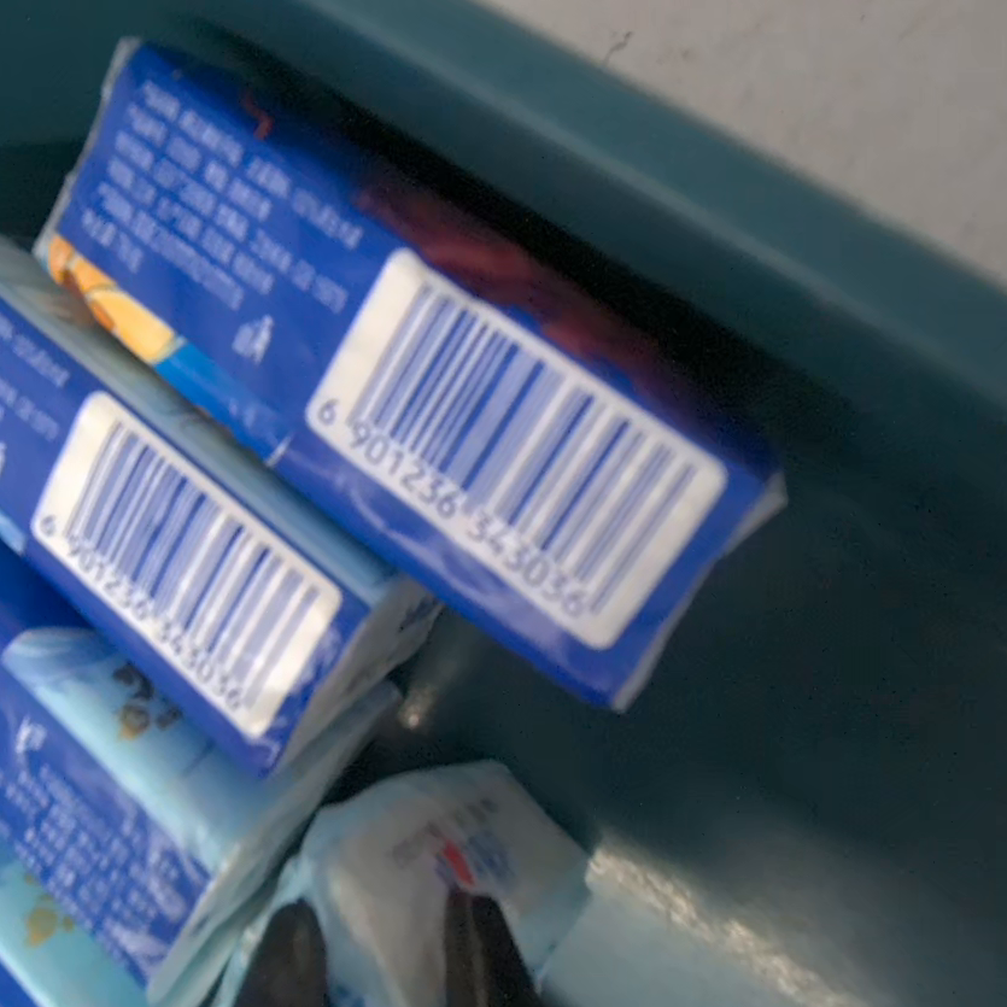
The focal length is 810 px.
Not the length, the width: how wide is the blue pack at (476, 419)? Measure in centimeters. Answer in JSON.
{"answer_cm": 3.1}
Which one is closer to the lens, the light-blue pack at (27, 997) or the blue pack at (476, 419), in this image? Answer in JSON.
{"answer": "blue pack"}
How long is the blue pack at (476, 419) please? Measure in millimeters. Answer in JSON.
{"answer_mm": 74}
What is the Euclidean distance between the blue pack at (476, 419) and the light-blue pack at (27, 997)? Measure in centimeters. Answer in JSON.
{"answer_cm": 8.6}
